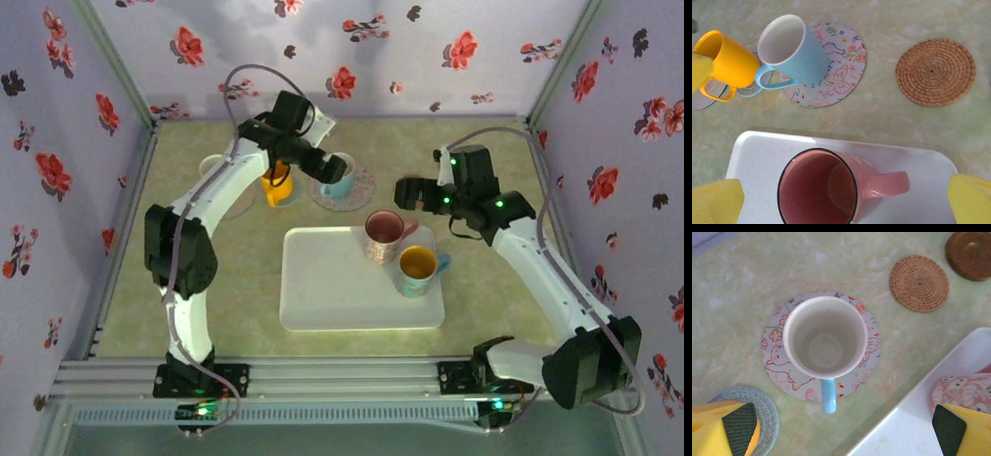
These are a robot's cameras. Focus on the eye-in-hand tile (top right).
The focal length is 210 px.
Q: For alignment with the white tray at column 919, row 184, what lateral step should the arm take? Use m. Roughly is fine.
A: Right by 0.10m.
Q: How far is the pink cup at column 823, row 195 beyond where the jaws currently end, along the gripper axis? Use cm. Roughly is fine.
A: Roughly 14cm.
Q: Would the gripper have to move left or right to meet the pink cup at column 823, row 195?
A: Left.
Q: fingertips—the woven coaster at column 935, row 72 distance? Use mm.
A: Roughly 263mm.
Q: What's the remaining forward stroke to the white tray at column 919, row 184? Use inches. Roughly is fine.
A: Roughly 5in.
